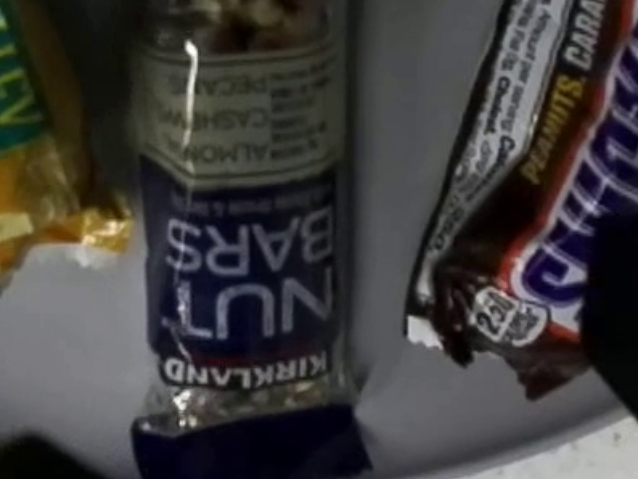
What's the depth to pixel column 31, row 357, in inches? 8.8
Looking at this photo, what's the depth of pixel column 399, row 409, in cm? 24.9
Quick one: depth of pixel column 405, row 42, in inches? 8.4
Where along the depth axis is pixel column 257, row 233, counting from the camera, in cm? 20.4
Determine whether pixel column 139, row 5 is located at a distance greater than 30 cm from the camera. nope
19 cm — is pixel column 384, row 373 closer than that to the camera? nope
